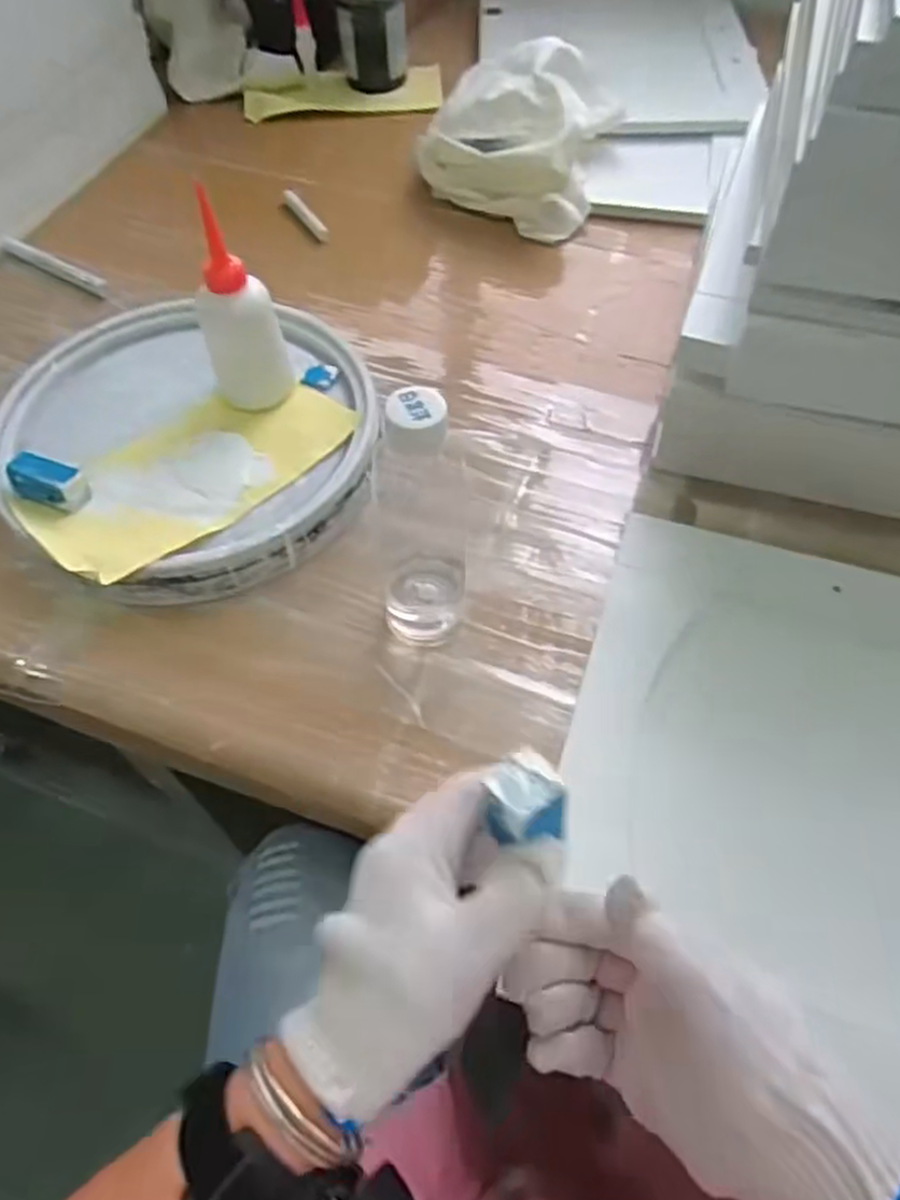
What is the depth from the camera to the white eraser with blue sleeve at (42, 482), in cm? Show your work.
Opposite edges: (6, 469), (90, 496)
Real span parallel to the image plane ≈ 6.4 cm
Span in pixels = √((90 − 6)² + (496 − 469)²) = 88 px
Focal length ≈ 770 px
Distance from the camera = focal length × real span ÷ span in pixels = 770 × 6.4 ÷ 88 = 56.0 cm
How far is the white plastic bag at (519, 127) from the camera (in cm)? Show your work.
Opposite edges: (563, 40), (485, 214)
Real span parallel to the image plane ≈ 19.9 cm
Span in pixels = √((563 − 485)² + (214 − 40)²) = 191 px
Distance from the camera = focal length × real span ÷ span in pixels = 770 × 19.9 ÷ 191 = 80.2 cm
